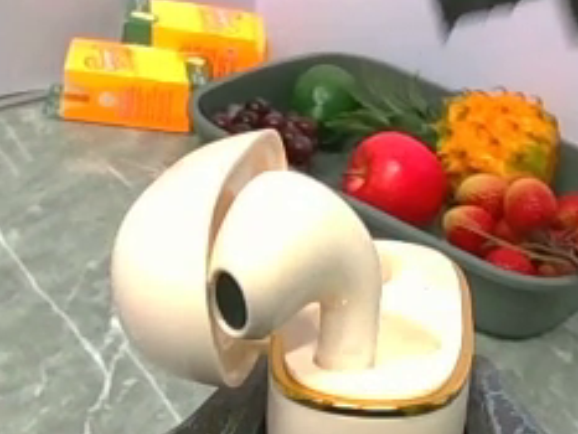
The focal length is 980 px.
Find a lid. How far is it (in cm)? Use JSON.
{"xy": [169, 224], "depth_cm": 9.7}
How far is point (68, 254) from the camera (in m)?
0.651
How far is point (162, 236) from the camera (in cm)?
9.7
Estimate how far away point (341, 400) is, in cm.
9.8
